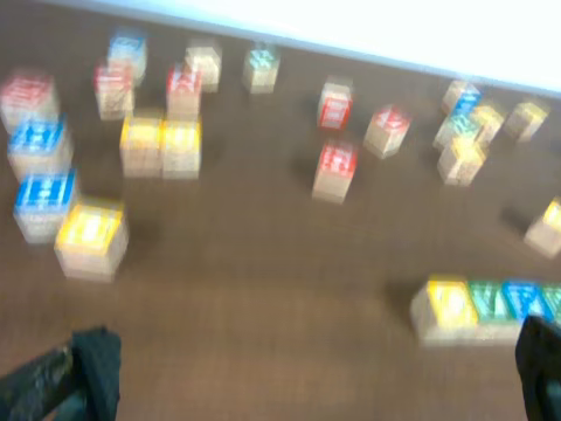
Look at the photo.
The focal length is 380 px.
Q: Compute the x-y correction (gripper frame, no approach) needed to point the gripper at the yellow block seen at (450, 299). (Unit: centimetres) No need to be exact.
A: right: 10 centimetres; down: 10 centimetres
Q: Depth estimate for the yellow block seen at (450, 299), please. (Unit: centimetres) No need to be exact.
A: 26 centimetres
